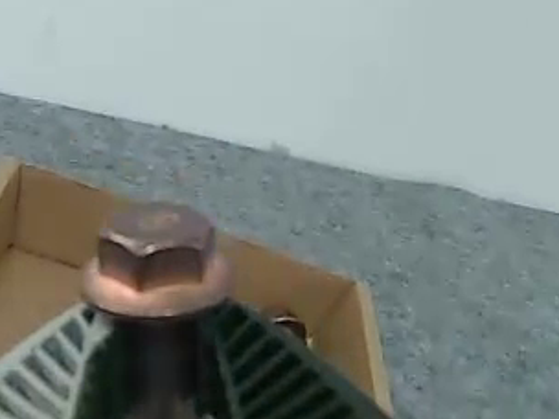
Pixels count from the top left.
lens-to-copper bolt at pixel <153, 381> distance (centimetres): 11.3
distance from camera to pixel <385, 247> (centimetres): 44.2
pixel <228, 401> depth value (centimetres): 9.9
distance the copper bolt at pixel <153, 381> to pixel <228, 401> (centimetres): 1.8
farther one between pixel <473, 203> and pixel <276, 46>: pixel <473, 203>
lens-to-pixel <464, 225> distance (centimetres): 50.2
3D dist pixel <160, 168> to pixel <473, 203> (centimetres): 21.6
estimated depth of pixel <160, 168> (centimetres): 42.4
